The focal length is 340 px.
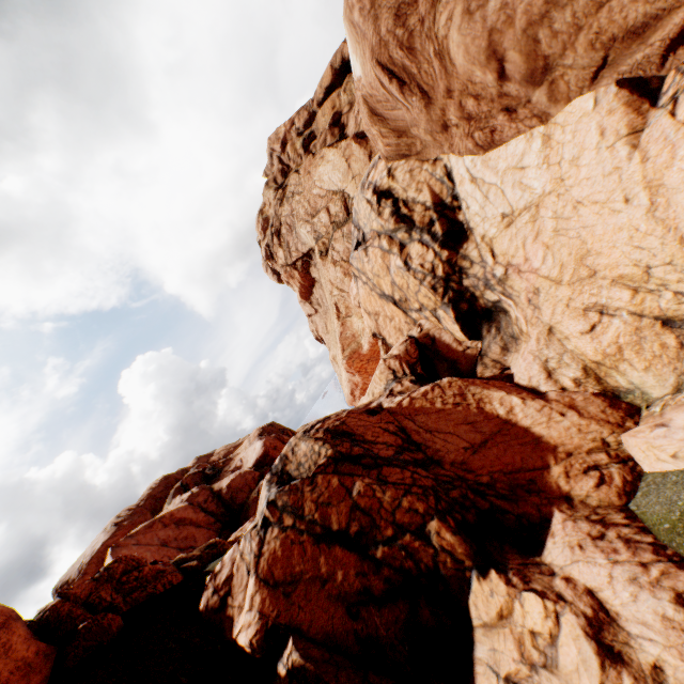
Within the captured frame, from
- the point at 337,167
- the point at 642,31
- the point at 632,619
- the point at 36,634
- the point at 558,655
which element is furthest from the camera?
the point at 337,167

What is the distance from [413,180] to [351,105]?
67.9 ft

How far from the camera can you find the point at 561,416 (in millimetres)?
7742

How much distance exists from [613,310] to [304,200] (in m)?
27.2

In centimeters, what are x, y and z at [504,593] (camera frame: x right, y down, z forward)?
(267, 412, 560)

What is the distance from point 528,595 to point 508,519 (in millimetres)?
1759

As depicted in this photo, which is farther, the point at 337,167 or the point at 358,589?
the point at 337,167

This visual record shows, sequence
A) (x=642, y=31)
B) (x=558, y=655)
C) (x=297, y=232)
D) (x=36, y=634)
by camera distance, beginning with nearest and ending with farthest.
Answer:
(x=558, y=655)
(x=642, y=31)
(x=36, y=634)
(x=297, y=232)

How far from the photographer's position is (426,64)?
33.7 feet

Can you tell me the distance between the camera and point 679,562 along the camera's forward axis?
4512 mm

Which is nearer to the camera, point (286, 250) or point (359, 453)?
point (359, 453)

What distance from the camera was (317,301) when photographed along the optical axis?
3534 centimetres

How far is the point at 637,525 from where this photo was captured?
213 inches

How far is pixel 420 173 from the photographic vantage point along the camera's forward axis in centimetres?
1333

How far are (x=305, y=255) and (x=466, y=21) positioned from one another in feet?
82.1

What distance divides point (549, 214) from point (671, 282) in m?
3.62

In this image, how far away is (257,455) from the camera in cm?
5056

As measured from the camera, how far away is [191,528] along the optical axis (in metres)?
40.5

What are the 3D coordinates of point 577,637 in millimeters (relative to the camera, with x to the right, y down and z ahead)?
(3044, 3817, 4418)

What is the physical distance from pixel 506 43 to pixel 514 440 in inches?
378

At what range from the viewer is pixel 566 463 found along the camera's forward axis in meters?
6.94

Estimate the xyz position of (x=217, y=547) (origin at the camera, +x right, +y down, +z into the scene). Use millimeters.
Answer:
(-4238, 7003, 11641)

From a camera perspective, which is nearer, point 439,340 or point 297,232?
point 439,340
